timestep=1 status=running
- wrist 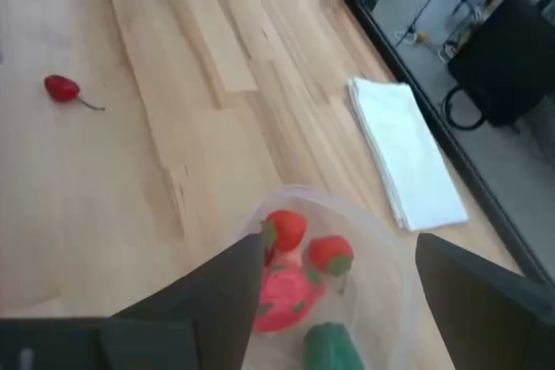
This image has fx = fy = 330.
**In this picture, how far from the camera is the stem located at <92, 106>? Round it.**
32 centimetres

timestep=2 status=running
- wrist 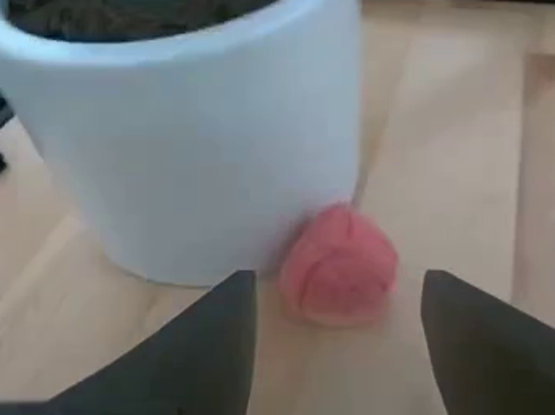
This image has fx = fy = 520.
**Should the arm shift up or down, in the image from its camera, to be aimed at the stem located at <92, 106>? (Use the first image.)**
Up

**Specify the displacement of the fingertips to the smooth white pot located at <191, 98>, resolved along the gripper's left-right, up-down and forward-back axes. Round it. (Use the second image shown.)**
Left 3 centimetres; up 4 centimetres; forward 1 centimetre

